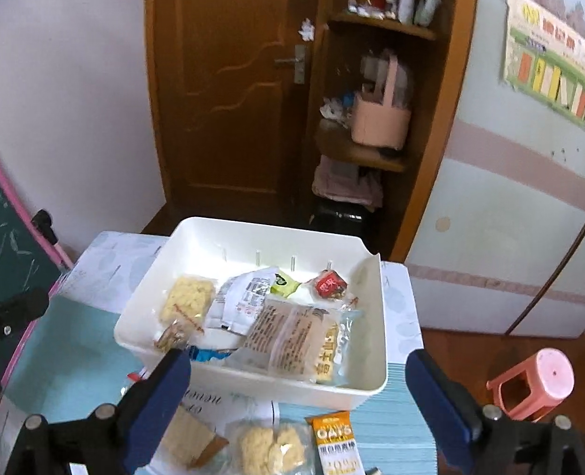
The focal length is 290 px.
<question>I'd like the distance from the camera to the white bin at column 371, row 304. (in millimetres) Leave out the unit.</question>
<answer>366</answer>
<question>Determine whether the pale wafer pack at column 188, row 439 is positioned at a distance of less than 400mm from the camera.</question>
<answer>Yes</answer>
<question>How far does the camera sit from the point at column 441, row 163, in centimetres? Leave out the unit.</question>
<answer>70.5</answer>
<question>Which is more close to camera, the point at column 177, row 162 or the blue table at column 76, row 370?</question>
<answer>blue table at column 76, row 370</answer>
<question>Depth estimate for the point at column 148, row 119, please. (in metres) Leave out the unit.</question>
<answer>1.332</answer>
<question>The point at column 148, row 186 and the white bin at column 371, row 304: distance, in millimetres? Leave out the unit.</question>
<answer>1497</answer>
